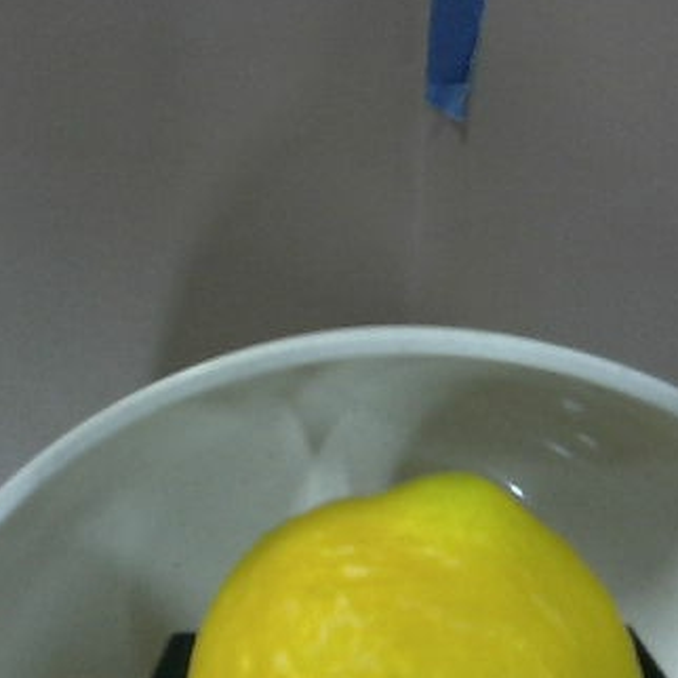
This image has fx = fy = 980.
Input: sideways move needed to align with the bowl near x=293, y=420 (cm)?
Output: Left 1.9 centimeters.
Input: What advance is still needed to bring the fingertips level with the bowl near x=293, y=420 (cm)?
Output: 5.7 centimeters.
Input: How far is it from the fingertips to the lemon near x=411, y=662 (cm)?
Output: 2.3 centimeters.
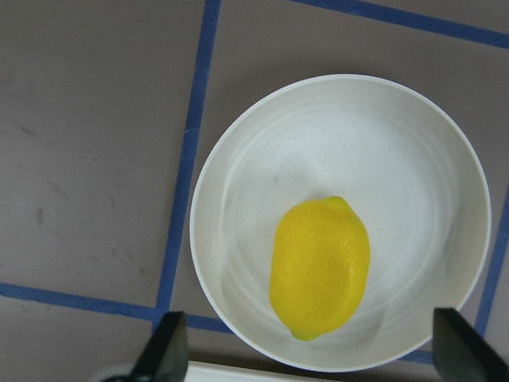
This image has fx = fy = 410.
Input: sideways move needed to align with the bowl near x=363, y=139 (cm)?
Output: Right 4.8 centimeters.
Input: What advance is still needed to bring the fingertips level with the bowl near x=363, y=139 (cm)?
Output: 12.9 centimeters.
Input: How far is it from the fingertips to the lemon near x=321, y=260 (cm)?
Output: 8.0 centimeters.
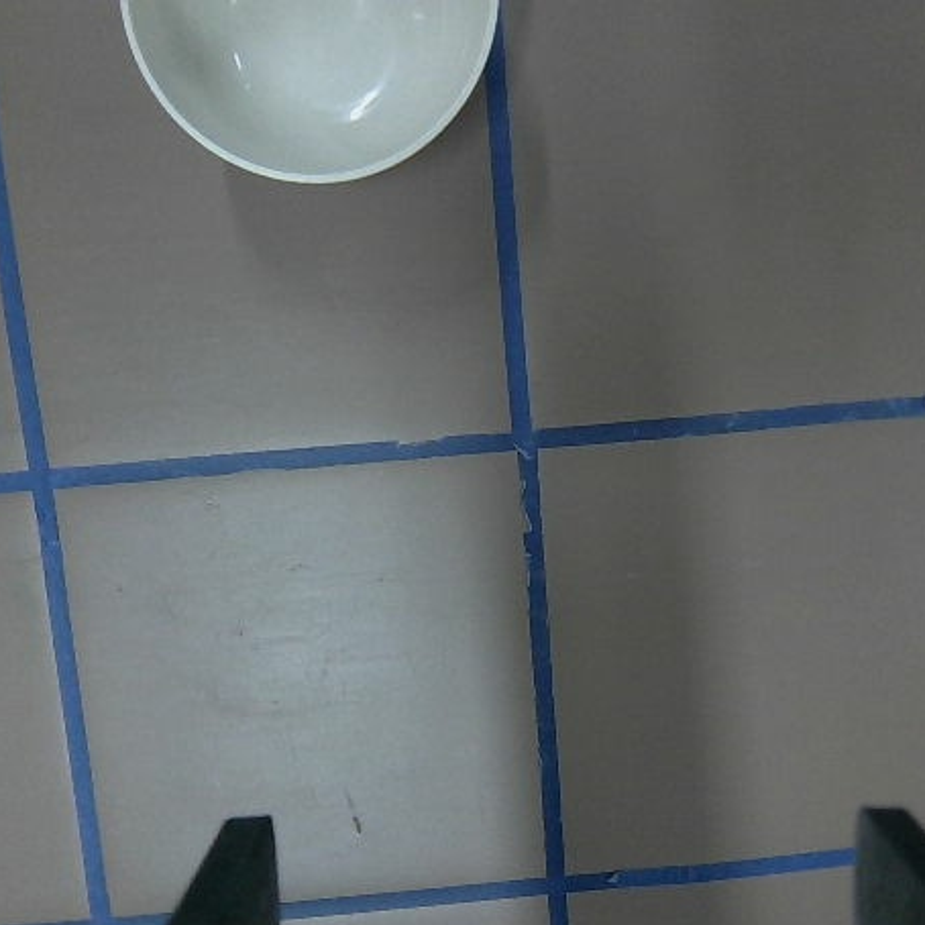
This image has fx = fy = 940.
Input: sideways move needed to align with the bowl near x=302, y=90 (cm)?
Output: Left 10.1 centimeters.
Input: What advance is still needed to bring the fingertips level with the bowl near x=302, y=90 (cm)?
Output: 31.0 centimeters.
